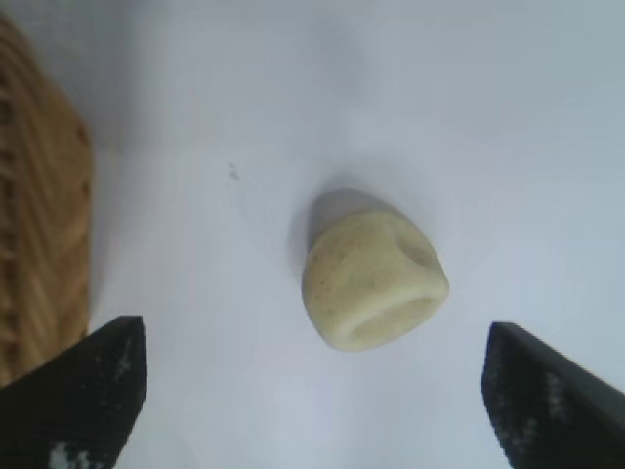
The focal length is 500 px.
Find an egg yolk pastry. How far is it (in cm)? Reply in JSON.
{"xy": [375, 280], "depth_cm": 19.9}
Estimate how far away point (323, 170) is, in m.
0.224
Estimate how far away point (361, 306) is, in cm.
19.9
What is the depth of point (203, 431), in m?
0.256
